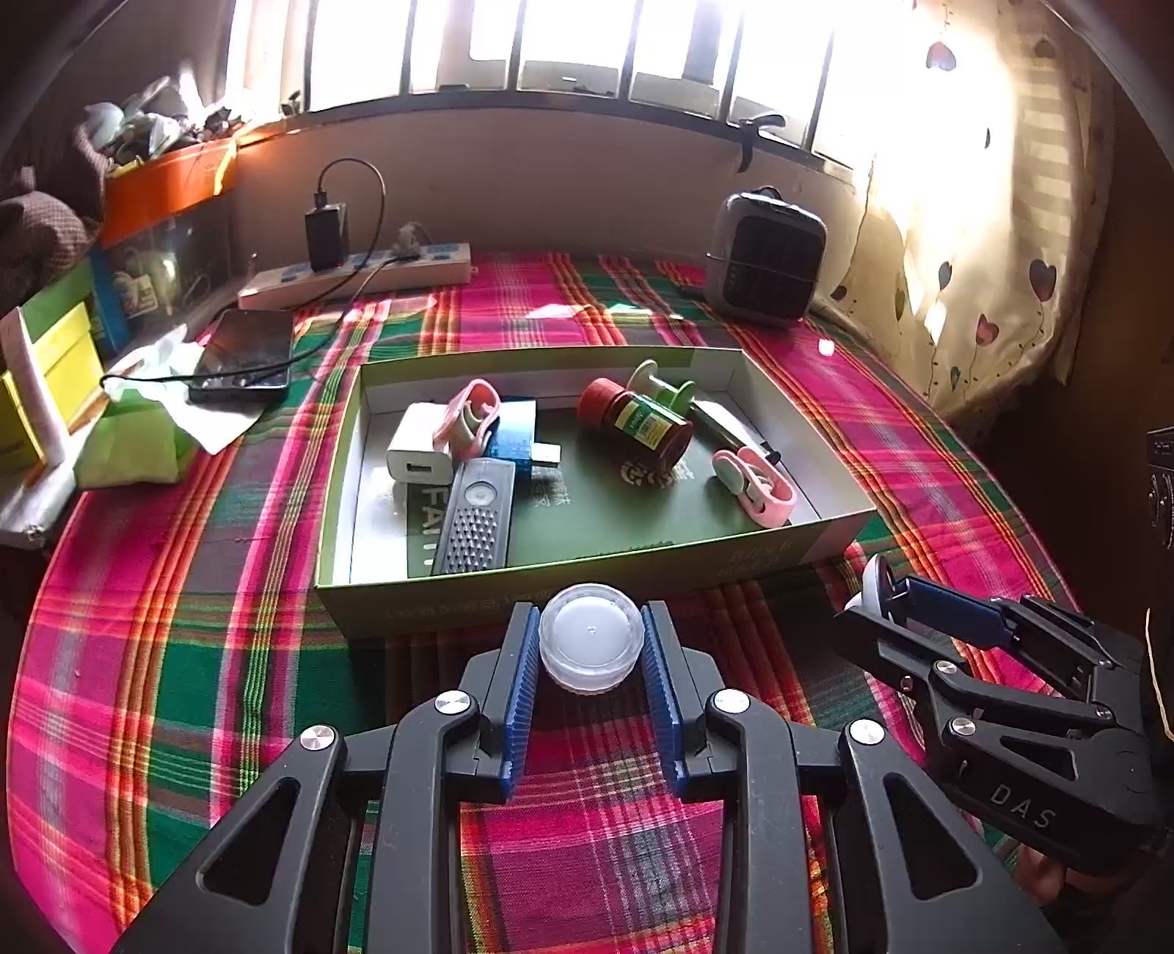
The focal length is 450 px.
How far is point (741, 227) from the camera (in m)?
0.35
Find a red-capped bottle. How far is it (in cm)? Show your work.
Position in the image: (654, 435)
Edge pixels: (621, 444), (647, 398)
Size in pixels = √((647 − 621)² + (444 − 398)²) = 53 px
Real size ≈ 2.7 cm
Distance from the camera = focal length × real size ÷ size in pixels = 450 × 2.7 ÷ 53 = 22.9 cm
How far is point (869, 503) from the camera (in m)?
0.19
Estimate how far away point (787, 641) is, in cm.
17.5
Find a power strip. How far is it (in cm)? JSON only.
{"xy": [287, 286], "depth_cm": 34.1}
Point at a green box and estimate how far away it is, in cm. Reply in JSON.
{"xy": [368, 558], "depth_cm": 17.5}
